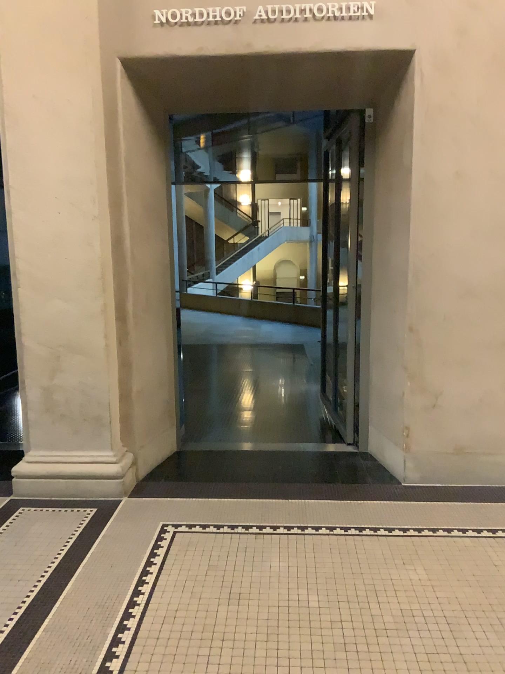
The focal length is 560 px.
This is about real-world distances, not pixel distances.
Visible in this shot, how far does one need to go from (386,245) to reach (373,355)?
2.69 ft

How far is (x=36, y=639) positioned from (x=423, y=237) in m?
2.91

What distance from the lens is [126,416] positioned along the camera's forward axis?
374 centimetres

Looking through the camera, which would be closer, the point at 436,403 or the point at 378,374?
the point at 436,403

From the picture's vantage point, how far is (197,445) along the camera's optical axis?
453 cm

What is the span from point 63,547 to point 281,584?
1173mm

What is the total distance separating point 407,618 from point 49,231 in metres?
2.84

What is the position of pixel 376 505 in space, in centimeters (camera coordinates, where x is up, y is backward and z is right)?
(-106, -336, 75)

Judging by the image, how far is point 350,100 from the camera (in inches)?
154

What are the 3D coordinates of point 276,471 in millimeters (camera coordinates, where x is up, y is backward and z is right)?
(-998, -3945, 175)

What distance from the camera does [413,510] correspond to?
10.7ft

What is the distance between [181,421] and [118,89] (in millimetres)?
2752

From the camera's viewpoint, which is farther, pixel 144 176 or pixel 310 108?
pixel 310 108

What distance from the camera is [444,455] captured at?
367 centimetres

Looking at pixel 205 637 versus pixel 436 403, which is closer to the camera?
pixel 205 637

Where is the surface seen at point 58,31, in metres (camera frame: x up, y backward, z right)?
(1.73, -3.26, -1.13)

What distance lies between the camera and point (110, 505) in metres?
3.41

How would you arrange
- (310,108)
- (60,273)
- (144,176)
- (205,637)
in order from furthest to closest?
(310,108) > (144,176) > (60,273) > (205,637)

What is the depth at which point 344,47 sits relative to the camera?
3.34 metres

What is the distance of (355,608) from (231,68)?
3071 mm

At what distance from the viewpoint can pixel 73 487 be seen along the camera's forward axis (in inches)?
140

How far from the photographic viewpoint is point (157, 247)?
12.8 ft

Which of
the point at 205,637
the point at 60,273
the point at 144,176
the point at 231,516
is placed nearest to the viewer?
the point at 205,637
